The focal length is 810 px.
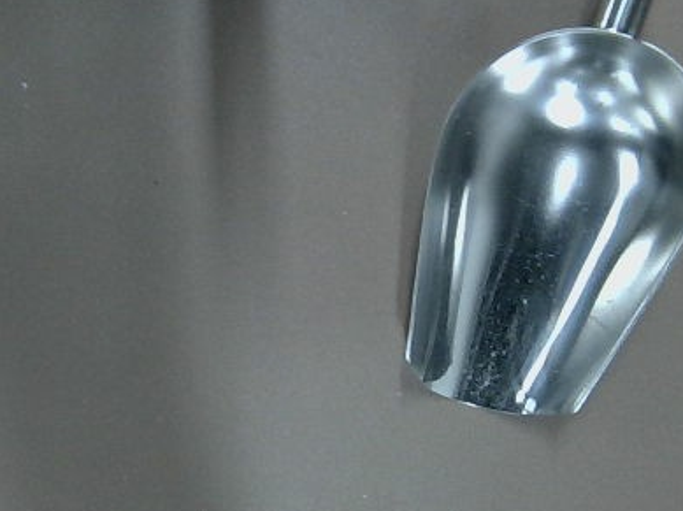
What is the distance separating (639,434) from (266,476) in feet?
0.506

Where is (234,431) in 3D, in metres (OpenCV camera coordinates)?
(-0.044, 0.072, 0.328)

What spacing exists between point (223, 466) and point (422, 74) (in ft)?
0.584

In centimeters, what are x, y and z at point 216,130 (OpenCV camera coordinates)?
(-5.0, -5.0, 32.6)

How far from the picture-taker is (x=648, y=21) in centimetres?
33.7

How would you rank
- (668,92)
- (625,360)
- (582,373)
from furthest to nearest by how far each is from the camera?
(625,360)
(582,373)
(668,92)

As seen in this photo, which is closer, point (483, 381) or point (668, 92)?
point (668, 92)

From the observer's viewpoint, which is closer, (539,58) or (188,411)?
(539,58)

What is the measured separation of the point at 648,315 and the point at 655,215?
5.2 cm

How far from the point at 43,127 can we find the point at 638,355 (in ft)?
0.847

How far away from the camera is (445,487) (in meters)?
0.334

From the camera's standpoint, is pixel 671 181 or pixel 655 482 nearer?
pixel 671 181

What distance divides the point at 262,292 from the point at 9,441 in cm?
12.1

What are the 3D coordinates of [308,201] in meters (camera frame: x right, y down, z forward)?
(-0.014, -0.022, 0.329)

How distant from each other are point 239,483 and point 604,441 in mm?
151

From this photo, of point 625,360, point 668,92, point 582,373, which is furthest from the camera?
point 625,360

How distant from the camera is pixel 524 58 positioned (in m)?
0.297

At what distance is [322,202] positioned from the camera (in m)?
0.329

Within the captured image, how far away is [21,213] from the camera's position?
0.321m

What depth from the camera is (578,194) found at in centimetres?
30.6

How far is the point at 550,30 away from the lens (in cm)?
33.4

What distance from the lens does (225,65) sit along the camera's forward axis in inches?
12.83

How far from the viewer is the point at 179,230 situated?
0.326 m
